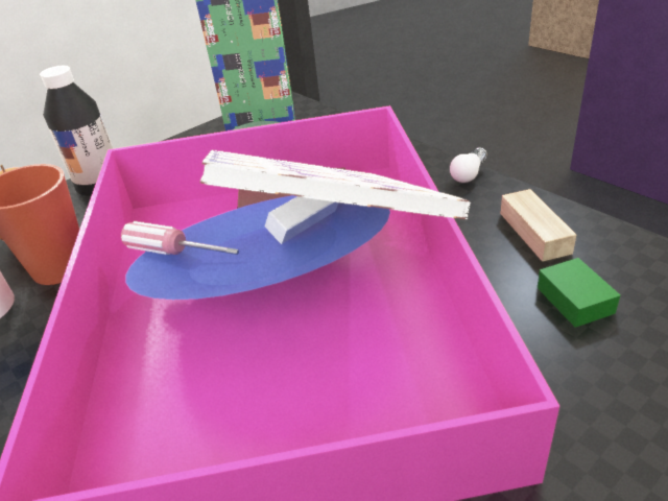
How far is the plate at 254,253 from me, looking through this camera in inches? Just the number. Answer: 18.9
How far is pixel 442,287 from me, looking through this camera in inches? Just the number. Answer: 19.5
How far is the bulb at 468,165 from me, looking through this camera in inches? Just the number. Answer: 23.9
